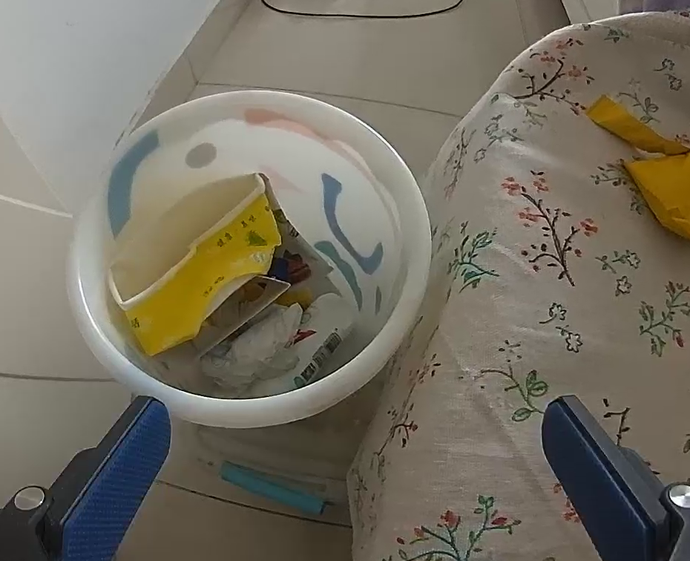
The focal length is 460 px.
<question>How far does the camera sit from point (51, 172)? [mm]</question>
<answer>Point (51, 172) sits 408 mm from the camera.</answer>
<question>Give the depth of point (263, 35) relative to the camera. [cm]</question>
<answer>The distance from the camera to point (263, 35) is 76.0 cm.</answer>
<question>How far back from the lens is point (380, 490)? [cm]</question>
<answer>From the lens, point (380, 490) is about 20.3 cm away.</answer>
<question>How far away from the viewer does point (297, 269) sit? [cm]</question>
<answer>The distance between the lens and point (297, 269) is 34.1 cm.</answer>
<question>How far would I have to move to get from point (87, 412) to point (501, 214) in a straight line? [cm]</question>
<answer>Straight-line distance, point (87, 412) to point (501, 214): 39.0 cm.</answer>
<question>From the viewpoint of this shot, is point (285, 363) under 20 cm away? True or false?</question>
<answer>False.</answer>
